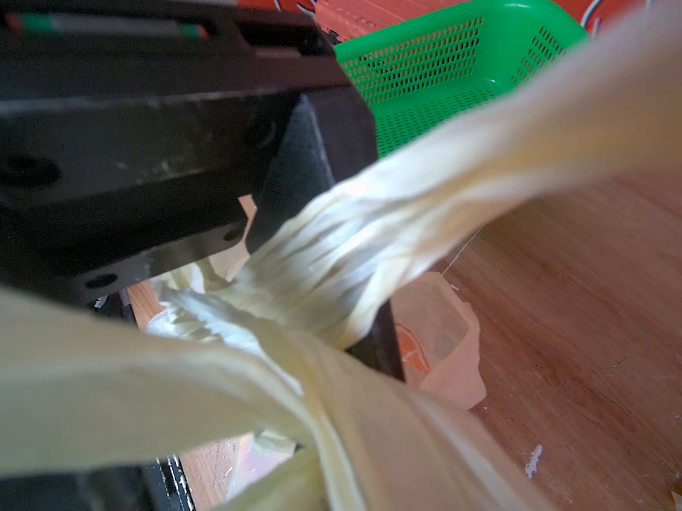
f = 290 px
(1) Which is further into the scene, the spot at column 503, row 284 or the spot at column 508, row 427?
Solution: spot at column 503, row 284
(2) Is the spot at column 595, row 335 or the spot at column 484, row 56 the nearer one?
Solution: spot at column 595, row 335
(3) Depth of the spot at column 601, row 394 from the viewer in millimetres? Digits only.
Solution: 282
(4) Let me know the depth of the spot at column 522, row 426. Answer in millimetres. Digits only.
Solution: 281
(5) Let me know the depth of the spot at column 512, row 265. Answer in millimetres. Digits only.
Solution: 340
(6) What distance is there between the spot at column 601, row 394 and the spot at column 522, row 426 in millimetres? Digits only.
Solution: 78
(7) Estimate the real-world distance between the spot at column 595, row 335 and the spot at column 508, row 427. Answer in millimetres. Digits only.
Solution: 124
